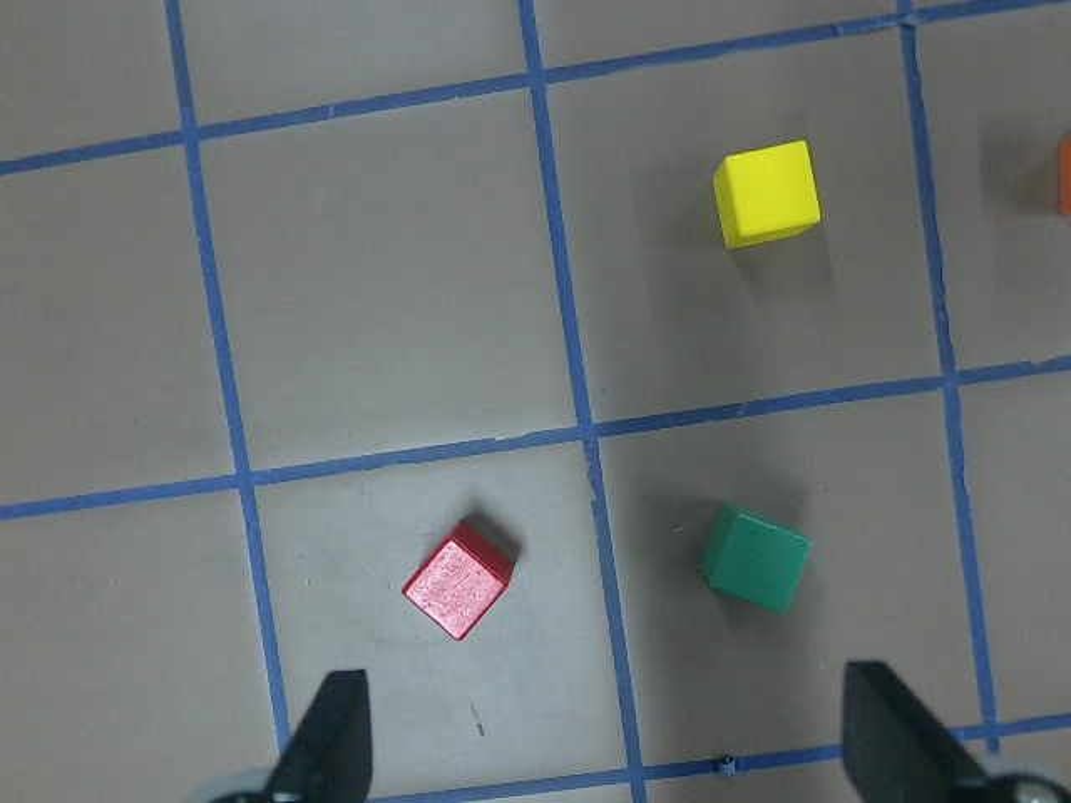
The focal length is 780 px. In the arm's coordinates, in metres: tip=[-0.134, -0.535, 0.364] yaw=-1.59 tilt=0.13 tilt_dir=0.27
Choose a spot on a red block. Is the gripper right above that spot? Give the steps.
Red block: pixel (457, 586)
Spot straight below the gripper: (584, 493)
Offset right in the picture ~ -0.080 m
Offset up in the picture ~ -0.051 m
Picture right, in the arm's axes = (cos(yaw), sin(yaw)) = (cos(-1.59), sin(-1.59)) = (-0.019, -1.000)
Picture up, in the arm's axes = (-sin(yaw), cos(yaw)) = (1.000, -0.019)
Move = offset right * picture right + offset up * picture up = -0.080 * (-0.019, -1.000) + (-0.051) * (1.000, -0.019) = (-0.049, 0.081) m
New position = tip + move = (-0.134, -0.535) + (-0.049, 0.081) = (-0.183, -0.454) m
Distance to move = sqrt((-0.049)**2 + 0.081**2) = 0.095 m
Lined up (within 0.02 m)? 0.095 >= 0.02, so no
